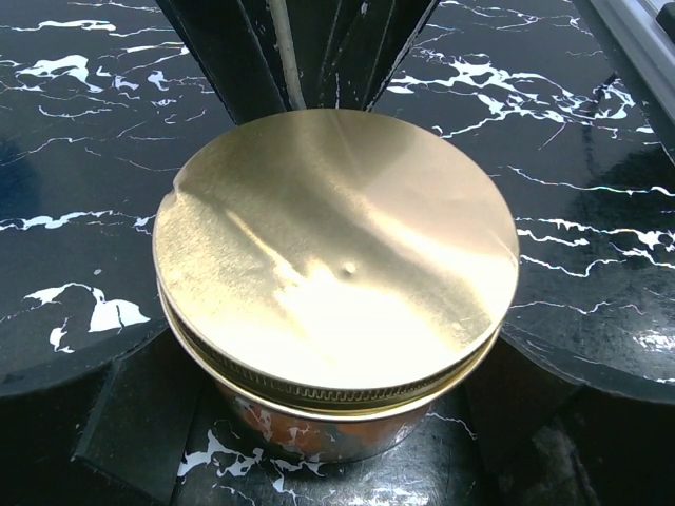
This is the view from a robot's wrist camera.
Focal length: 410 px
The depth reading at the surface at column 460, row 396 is 0.138 m.
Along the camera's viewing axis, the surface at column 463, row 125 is 0.224 m out.
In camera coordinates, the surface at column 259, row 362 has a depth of 0.072 m.
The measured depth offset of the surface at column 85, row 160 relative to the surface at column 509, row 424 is 0.103 m.
